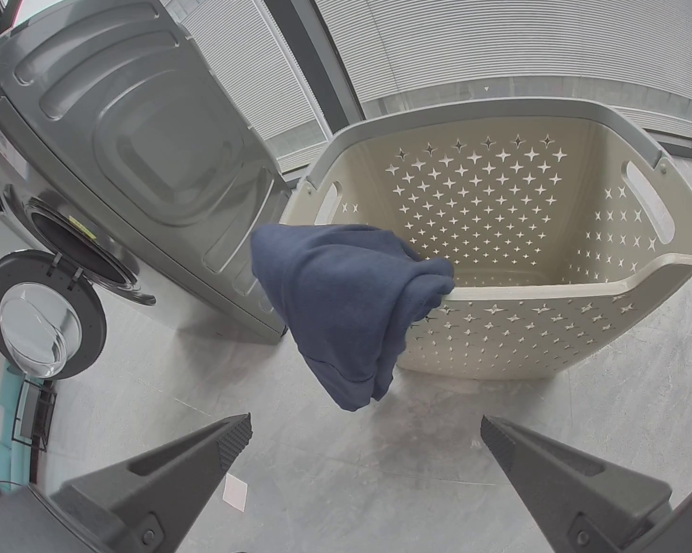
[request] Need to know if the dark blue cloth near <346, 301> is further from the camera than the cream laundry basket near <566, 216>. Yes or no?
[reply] no
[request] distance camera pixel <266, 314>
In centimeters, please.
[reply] 54.4 centimeters
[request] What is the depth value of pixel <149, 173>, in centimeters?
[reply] 31.2 centimeters
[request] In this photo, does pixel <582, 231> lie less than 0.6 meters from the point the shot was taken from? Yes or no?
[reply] yes
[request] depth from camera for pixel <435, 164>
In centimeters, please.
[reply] 32.5 centimeters
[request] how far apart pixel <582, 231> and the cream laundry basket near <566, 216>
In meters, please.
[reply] 0.035 meters
